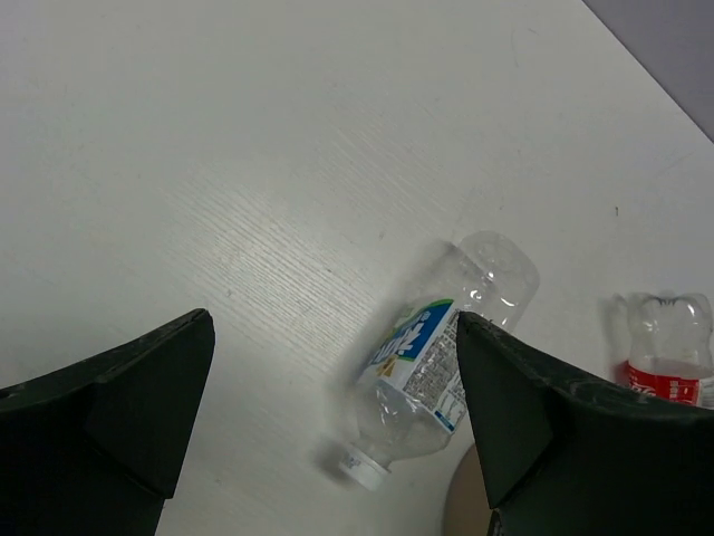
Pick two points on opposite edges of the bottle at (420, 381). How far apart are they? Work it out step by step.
Real span ≈ 19.1 cm
Endpoints: (360, 482), (506, 238)
Apparent span = sqrt((506 - 360)^2 + (482 - 238)^2) = 284 px
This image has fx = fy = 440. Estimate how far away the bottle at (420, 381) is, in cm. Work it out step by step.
Distance = focal length * real span / apparent span = 440 * 19.1 / 284 = 29.6 cm
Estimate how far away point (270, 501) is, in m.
0.29
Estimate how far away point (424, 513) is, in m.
0.33
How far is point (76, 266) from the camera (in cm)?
27.4
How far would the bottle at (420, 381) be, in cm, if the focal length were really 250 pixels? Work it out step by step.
Distance = focal length * real span / apparent span = 250 * 19.1 / 284 = 16.8 cm
